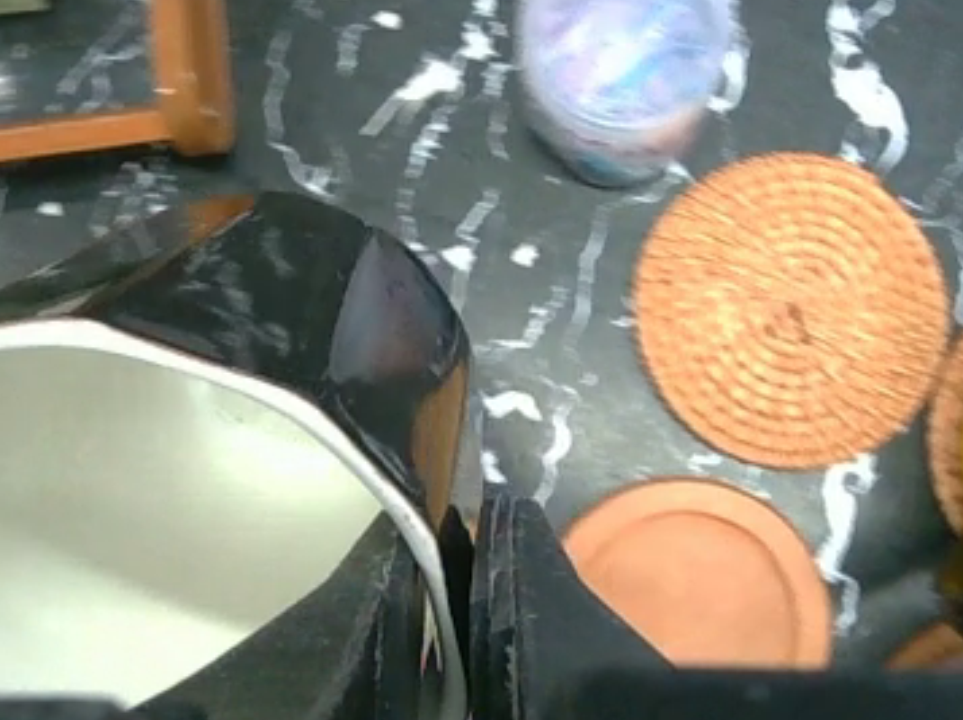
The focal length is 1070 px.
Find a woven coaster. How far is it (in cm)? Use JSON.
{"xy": [791, 308], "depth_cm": 33.0}
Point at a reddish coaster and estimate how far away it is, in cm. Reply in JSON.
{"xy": [694, 562], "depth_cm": 32.4}
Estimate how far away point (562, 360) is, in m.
0.336
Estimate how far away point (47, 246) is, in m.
0.343
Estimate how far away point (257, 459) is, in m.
0.172
